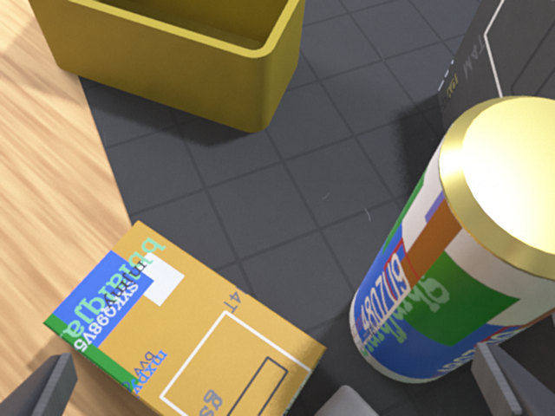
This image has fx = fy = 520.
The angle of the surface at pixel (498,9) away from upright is 0°.
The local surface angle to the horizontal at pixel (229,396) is 0°.
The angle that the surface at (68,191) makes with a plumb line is 90°.
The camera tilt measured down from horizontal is 61°.
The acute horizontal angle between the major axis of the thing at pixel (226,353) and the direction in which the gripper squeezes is 35°.
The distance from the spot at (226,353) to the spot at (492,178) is 0.12 meters.
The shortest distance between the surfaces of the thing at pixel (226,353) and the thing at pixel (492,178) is 0.02 meters.
